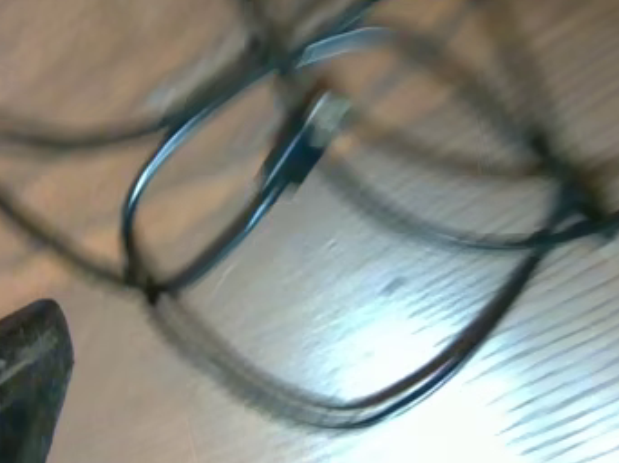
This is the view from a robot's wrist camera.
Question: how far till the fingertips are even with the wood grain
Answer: 0.136m

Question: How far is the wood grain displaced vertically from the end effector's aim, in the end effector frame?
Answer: up by 0.025m

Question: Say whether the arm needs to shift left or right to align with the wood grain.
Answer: left

